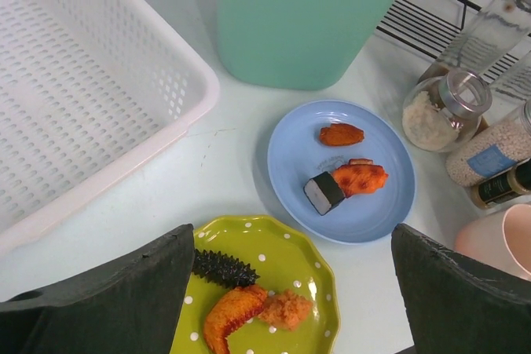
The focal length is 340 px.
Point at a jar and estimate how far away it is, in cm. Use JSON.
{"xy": [447, 102], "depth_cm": 41.9}
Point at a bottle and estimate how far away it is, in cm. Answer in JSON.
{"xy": [507, 19], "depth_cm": 38.6}
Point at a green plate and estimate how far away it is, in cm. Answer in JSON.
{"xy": [280, 352], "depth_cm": 34.0}
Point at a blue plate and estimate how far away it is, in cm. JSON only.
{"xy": [366, 216], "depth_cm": 42.9}
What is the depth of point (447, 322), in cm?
9.5
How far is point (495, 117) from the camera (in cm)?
56.4
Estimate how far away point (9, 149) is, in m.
0.341
